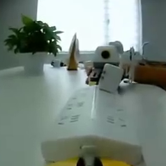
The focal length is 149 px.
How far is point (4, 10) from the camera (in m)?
2.158
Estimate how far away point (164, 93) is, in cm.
38.2
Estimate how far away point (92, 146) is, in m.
0.109
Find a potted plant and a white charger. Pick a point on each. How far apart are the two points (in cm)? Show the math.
Potted plant: pixel (33, 41), depth ≈ 80.6 cm
White charger: pixel (110, 77), depth ≈ 32.7 cm
Difference in the image plane ≈ 44.5 cm
Depth difference = 80.6 - 32.7 = 47.9 cm
Distance = sqrt(difference in the image plane^2 + depth difference^2) = sqrt(44.5^2 + 47.9^2) = 65.4 cm
